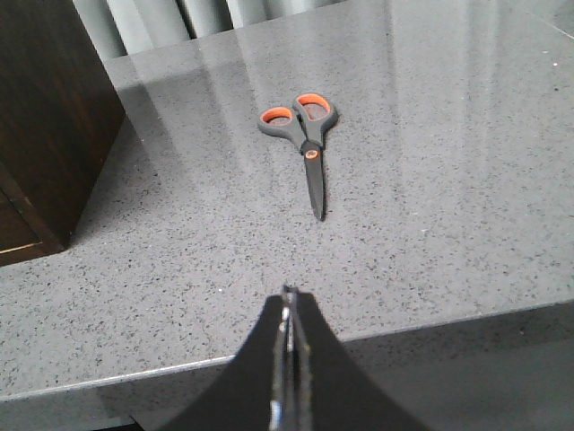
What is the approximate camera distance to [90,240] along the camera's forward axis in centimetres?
36.6

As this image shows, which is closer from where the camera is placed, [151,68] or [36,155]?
[36,155]

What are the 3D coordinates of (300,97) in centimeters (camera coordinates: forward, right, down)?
(47.4, 1.1, -11.7)

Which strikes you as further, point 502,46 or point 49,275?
point 502,46

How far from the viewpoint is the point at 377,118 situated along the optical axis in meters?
0.43

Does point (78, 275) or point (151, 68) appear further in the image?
point (151, 68)

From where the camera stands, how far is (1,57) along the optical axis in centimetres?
32.8

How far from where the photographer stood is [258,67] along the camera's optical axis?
23.49 inches

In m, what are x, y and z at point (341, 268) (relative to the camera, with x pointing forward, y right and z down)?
(0.287, 0.033, 0.040)

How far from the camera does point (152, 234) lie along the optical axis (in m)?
0.35

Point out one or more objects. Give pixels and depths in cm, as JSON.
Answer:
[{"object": "scissors", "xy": [303, 143], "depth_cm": 40.2}]

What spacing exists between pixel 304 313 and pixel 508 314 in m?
0.18

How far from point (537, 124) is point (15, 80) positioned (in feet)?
1.36

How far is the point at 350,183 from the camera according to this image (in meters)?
0.35

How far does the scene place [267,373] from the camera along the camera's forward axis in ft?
0.25

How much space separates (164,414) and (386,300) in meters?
0.16

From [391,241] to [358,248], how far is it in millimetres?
22

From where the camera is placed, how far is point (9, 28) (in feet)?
1.13
